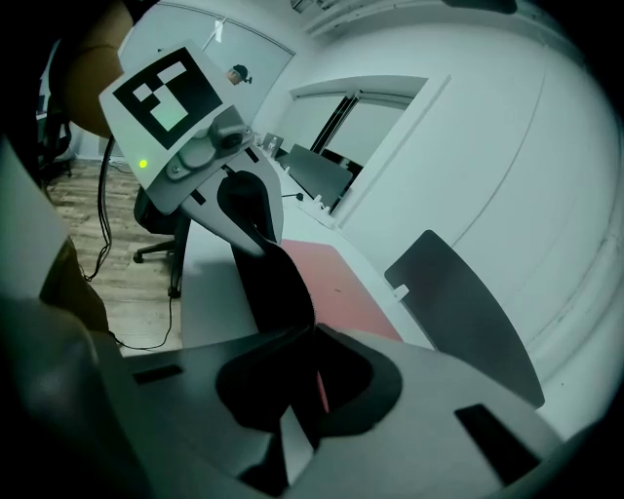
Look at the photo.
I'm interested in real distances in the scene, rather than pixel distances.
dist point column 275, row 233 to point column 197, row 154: 101 mm.
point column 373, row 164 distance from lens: 651 mm.
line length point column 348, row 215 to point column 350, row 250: 269 mm.
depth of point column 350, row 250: 585 mm.
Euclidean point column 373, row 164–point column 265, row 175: 729 mm.
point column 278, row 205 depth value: 150 mm.
